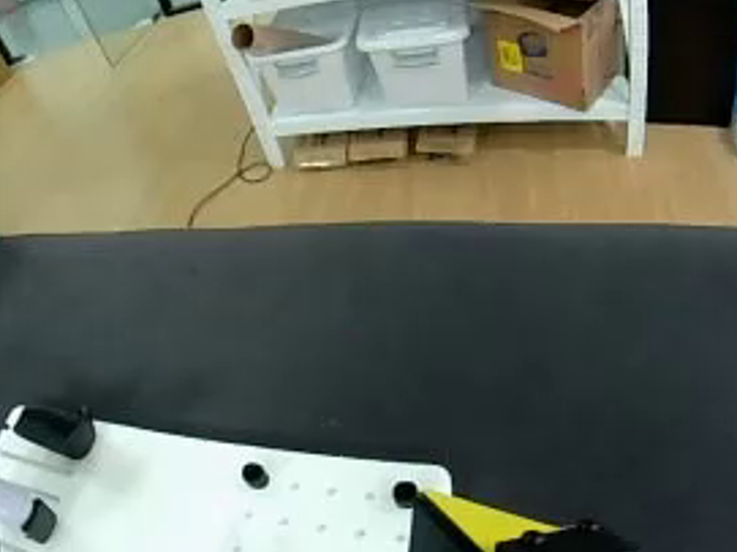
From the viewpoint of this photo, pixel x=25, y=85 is 313.6 centimeters away.
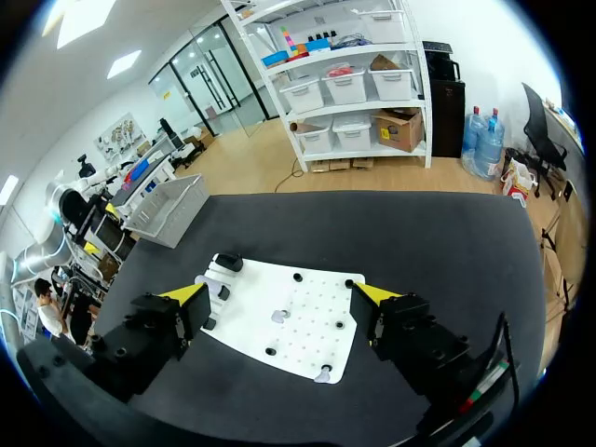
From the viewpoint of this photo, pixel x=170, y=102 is 358.6 centimeters away.
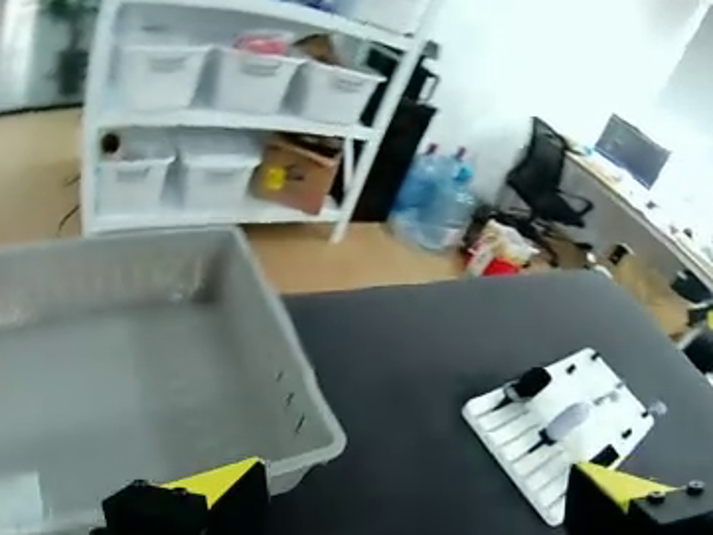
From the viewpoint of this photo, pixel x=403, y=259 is 208.4 centimeters away.
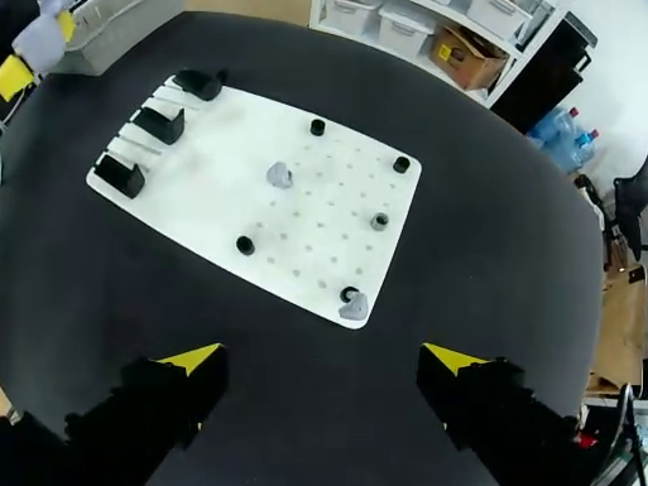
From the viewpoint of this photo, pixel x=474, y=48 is 91.3 centimeters away.
